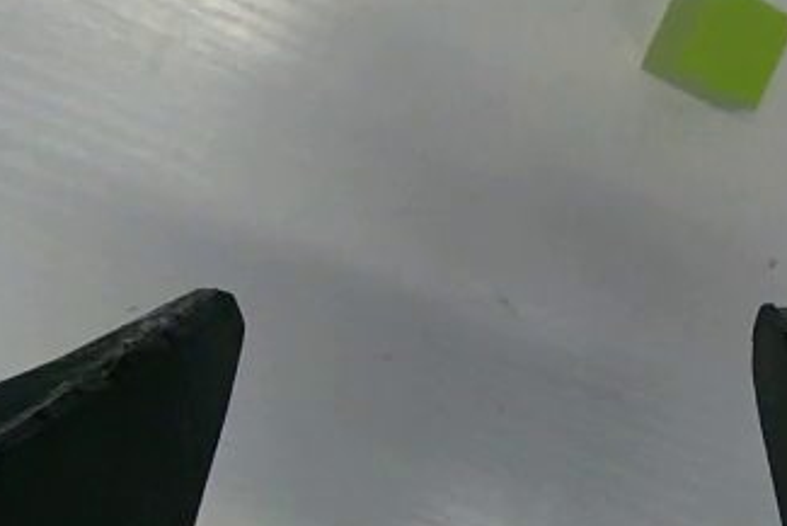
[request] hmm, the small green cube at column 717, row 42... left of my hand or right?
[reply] right
